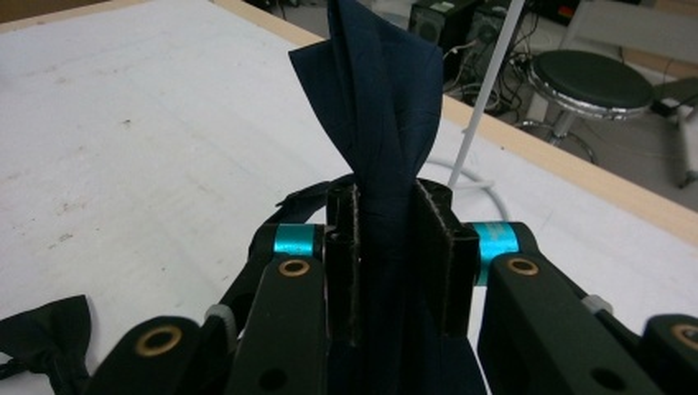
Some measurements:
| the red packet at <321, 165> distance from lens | no red packet in this image |
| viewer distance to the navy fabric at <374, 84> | 10 cm |
